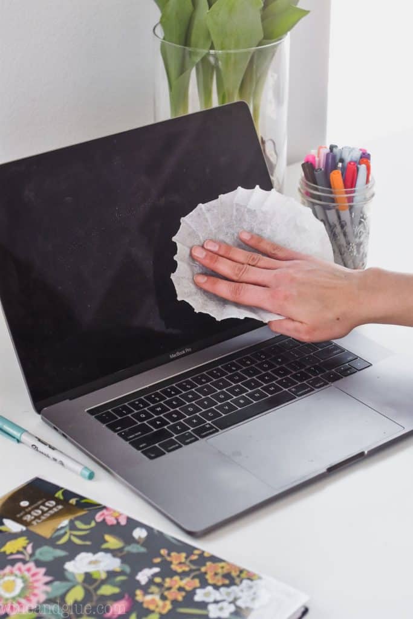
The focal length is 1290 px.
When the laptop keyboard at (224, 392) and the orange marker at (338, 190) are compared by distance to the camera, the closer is the laptop keyboard.
